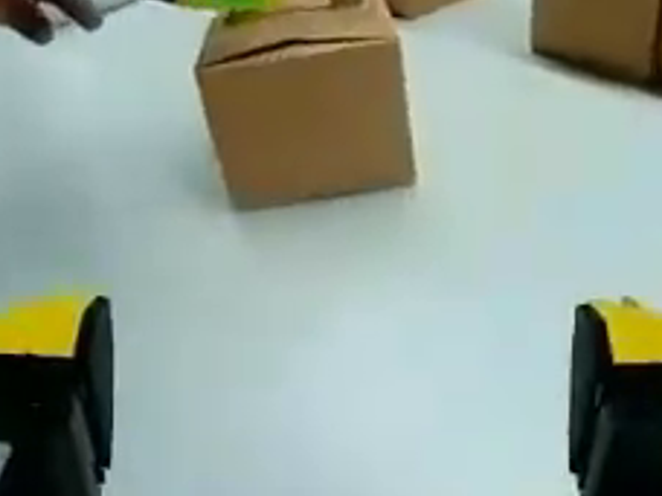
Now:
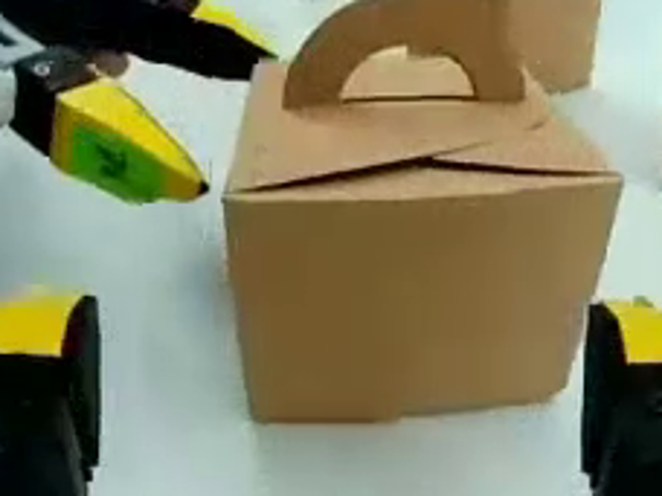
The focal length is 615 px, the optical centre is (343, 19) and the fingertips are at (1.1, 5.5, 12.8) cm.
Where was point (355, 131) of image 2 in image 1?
[262, 32]
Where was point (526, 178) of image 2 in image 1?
[343, 43]
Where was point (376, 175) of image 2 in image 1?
[269, 51]
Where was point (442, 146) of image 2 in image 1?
[303, 32]
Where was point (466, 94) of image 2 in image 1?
[326, 5]
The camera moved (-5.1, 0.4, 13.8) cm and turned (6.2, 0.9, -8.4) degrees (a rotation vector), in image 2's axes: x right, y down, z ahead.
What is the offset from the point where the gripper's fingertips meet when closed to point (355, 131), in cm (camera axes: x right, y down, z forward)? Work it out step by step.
Match in image 1: (262, 32)
Lens distortion: small
With the camera's turn undone = (262, 32) rotated by (-6.2, -0.9, 8.4) degrees = (246, 86)
Disparity in x = 246 - 355 = -109 px
Pixels from centre = 246 - 343 = -97 px
Depth = (focal length × move right - pixels from centre × move ahead) / disparity = (615 × (-5.1) - (-97) × 13.8) / (-109) = (-3136.5 - (-1338.6)) / (-109) = -1797.9 / (-109) = 16.5 cm
Right of the camera = (x - centre x) × depth / focal length = (355 - 343) × 16.5 / 615 = 0.3 cm
Down from the camera = (y - centre y) × depth / focal length = (131 - 19) × 16.5 / 615 = 3.0 cm
From the fingertips = (right, down, depth) - fingertips = (0.3, 3.0, 16.5) - (1.1, 5.5, 12.8) = (-0.8, -2.5, 3.7) cm
Between the fingers? no
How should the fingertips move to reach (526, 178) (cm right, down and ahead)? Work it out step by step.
Match in image 1: (343, 43)
Lens distortion: large, but it mostly cancels out here
With the camera's turn undone = (343, 43) rotated by (-6.2, -0.9, 8.4) degrees = (325, 109)
Disparity in x = 325 - 526 = -201 px
Pixels from centre = 325 - 343 = -18 px
Depth = (focal length × move right - pixels from centre × move ahead) / disparity = (615 × (-5.1) - (-18) × 13.8) / (-201) = (-3136.5 - (-248.4)) / (-201) = -2888.1 / (-201) = 14.4 cm
Right of the camera ≈ 4.6 cm
Down from the camera ≈ 4.0 cm
From the fingertips = (right, down, depth) - fingertips = (4.6, 4.0, 14.4) - (1.1, 5.5, 12.8) = (3.5, -1.5, 1.6) cm
Between the fingers? no
